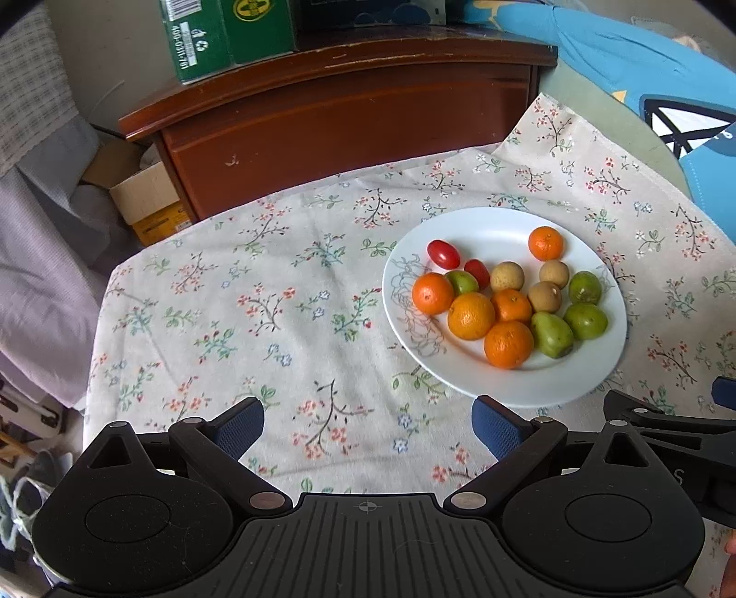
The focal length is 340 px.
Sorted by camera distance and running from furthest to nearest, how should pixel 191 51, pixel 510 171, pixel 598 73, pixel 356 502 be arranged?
pixel 510 171, pixel 598 73, pixel 191 51, pixel 356 502

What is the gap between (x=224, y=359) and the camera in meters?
0.255

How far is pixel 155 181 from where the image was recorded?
0.400m

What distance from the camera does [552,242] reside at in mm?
260

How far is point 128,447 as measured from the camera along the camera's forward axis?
70 millimetres

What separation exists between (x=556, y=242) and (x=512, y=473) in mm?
252

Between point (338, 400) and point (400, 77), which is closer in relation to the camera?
point (338, 400)

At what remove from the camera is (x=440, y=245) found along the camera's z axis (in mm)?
273

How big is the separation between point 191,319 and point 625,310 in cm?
38.8

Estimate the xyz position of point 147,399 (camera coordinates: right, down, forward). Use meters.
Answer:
(-0.183, 0.067, 0.237)

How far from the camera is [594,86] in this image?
254 millimetres

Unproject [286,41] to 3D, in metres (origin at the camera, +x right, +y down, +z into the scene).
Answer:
(-0.074, -0.247, 0.226)

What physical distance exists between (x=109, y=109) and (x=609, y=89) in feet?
2.823

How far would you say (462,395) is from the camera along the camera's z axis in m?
0.220

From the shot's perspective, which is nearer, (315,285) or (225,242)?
(315,285)

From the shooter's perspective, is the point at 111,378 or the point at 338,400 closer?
the point at 338,400

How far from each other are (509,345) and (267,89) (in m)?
0.297

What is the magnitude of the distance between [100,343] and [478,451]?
35.6 centimetres

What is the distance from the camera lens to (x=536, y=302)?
0.229 metres

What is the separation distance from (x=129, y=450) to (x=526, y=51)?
46.7 centimetres

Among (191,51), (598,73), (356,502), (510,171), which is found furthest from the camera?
(510,171)

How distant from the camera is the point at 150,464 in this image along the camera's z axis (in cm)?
6.5

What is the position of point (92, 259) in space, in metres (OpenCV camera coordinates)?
(-0.427, -0.090, 0.397)
